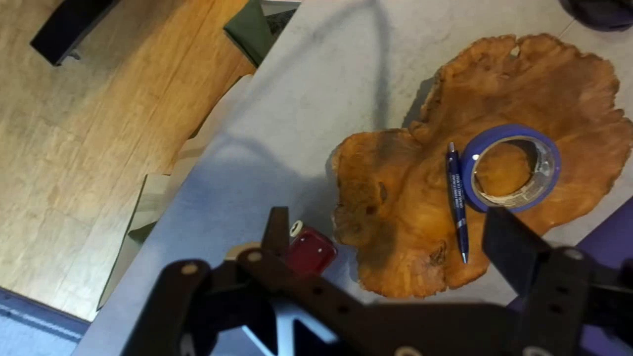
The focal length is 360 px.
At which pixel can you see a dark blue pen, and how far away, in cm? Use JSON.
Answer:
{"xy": [457, 198], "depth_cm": 39.9}

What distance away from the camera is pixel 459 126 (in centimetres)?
37.5

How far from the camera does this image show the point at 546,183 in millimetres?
375

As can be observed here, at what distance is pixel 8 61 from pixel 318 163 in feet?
3.866

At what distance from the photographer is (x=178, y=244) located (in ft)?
1.432

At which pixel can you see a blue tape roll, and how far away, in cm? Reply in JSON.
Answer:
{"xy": [470, 165], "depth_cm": 37.5}

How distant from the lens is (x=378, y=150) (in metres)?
0.358

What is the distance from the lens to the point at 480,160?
0.394 m

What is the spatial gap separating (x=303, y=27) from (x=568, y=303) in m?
0.327

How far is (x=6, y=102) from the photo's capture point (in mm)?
1118

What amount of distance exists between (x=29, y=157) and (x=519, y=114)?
4.649ft

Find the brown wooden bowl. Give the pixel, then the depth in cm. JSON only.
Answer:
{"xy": [385, 183], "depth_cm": 38.3}

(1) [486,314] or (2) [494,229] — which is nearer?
(1) [486,314]

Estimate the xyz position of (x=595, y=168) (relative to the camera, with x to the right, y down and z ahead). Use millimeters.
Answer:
(288, -13, 379)

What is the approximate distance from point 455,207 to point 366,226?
105mm

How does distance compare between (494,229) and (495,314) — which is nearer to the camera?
(495,314)

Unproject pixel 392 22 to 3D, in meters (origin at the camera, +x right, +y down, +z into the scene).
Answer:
(0.072, -0.155, 0.355)

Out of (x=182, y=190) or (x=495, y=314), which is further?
(x=182, y=190)

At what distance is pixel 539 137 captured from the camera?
34.9 centimetres

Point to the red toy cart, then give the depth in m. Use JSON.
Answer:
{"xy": [312, 249], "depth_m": 0.412}

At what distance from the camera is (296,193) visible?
420 mm
